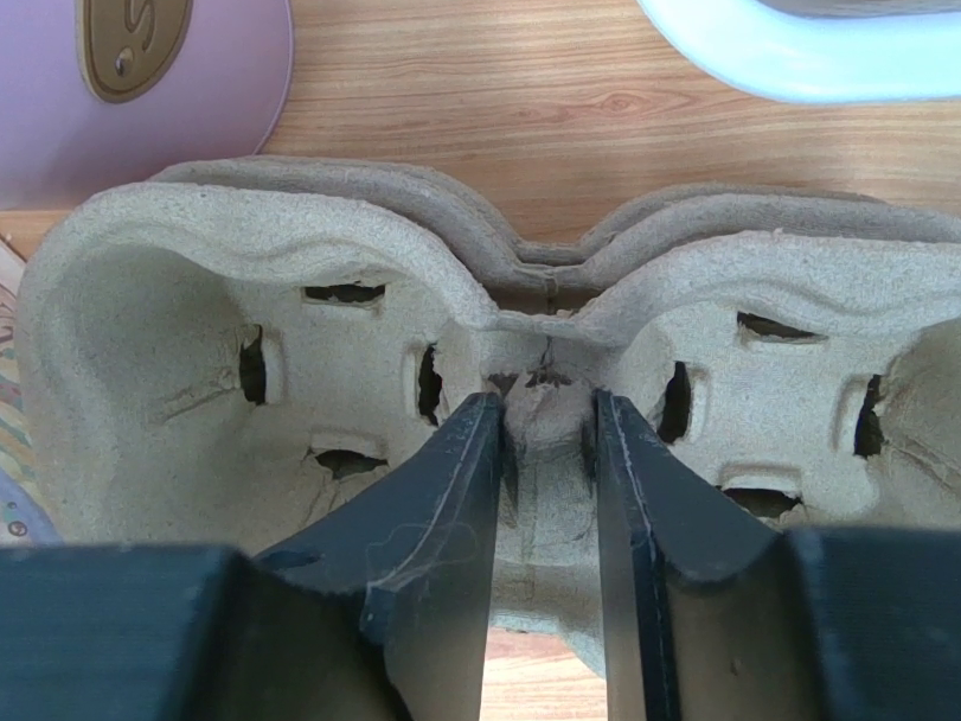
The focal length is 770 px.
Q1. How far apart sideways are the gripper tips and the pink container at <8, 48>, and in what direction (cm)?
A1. Something like 9.0 cm left.

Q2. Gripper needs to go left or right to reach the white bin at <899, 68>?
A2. Right, judging by the image.

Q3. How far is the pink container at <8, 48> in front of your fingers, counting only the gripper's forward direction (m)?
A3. The pink container at <8, 48>: 0.035 m.

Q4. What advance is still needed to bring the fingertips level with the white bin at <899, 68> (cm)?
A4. Estimated 3.4 cm.

